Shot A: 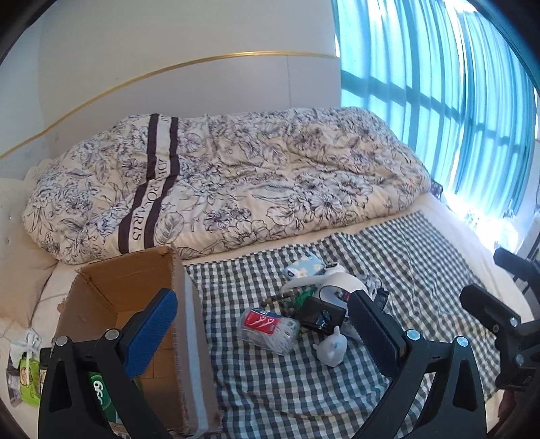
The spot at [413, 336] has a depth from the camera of 60 mm.
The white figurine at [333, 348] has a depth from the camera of 246 mm.
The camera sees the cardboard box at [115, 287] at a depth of 324 mm.
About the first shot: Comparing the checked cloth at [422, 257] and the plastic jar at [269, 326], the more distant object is the checked cloth.
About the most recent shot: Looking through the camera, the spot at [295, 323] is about 303 mm away.
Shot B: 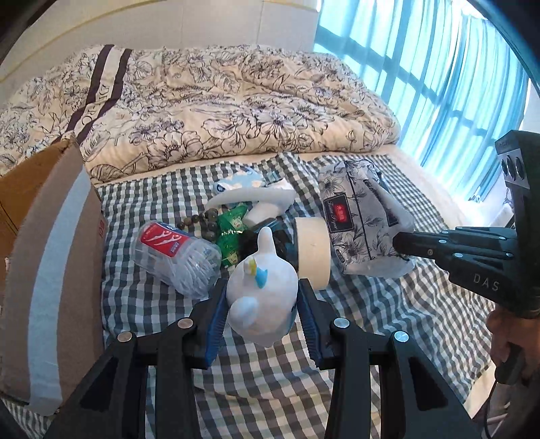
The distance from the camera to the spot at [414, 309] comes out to 220 mm.
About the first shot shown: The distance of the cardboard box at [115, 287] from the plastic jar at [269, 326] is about 302 mm.
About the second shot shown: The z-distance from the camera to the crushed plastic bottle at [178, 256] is 185 mm.
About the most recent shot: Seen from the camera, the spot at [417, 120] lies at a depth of 1407 mm.
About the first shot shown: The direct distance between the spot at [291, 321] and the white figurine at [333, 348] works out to 81 mm.
